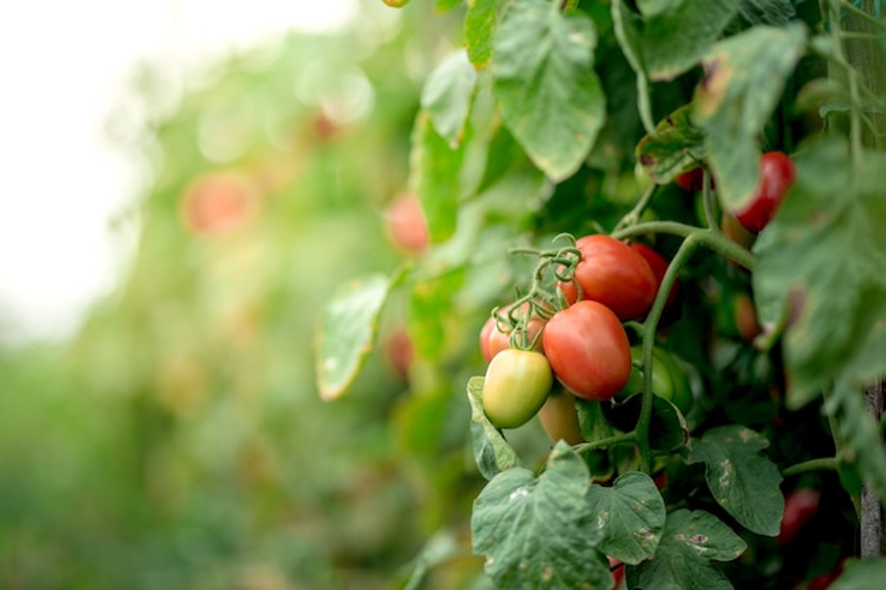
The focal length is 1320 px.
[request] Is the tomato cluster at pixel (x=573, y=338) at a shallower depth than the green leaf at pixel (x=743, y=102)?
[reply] Nope.
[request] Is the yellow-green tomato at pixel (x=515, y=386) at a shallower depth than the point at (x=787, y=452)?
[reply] Yep.
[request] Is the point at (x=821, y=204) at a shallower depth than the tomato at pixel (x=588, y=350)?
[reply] Yep.
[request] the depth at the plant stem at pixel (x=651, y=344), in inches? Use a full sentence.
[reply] From where the picture was taken, the plant stem at pixel (x=651, y=344) is about 30.2in away.
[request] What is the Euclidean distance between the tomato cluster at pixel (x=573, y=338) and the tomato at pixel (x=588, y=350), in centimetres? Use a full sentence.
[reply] A straight line from the tomato cluster at pixel (x=573, y=338) to the tomato at pixel (x=588, y=350) would be 1.1cm long.
